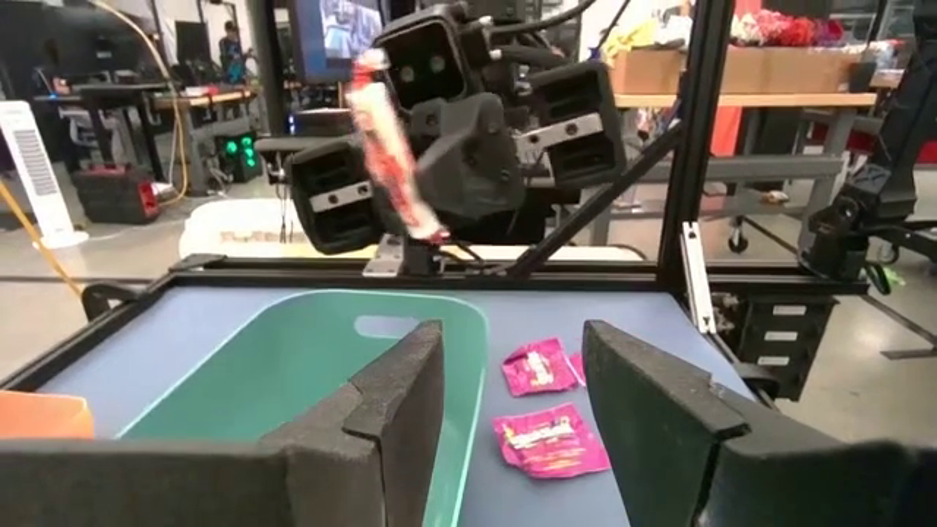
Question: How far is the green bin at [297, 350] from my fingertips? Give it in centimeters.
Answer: 34.8 centimeters

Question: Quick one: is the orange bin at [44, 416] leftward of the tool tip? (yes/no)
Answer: yes

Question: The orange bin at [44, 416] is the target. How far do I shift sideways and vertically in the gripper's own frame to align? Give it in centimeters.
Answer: left by 34.2 centimeters and down by 17.7 centimeters

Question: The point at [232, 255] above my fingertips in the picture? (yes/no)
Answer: yes

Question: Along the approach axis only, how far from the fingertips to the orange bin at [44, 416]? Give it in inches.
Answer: 8.1 inches

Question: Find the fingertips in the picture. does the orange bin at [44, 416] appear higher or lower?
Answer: lower

